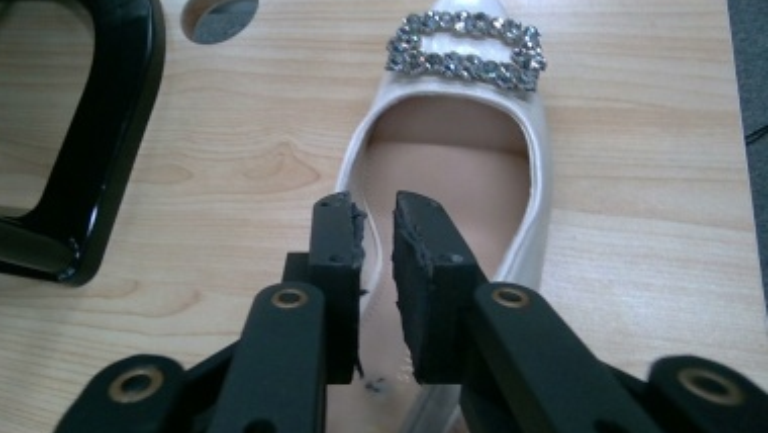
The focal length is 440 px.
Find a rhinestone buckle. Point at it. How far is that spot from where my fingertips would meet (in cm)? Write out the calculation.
Where the fingertips would meet: pixel (373, 231), depth ~ 11.2 cm
Rhinestone buckle: pixel (514, 75), depth ~ 15.7 cm
Forward = object depth - fingertip depth = 15.7 - 11.2 = 4.5 cm
Right of the fingertips ~ 5.4 cm
Down from the fingertips ~ -5.3 cm
Distance = sqrt(forward**2 + right**2 + down**2) = sqrt(4.5**2 + 5.4**2 + (-5.3)**2) = 8.8 cm
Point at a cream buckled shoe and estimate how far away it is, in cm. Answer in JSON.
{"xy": [447, 144], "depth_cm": 19.2}
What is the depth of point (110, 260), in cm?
21.8
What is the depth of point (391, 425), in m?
0.16
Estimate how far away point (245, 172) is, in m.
0.22
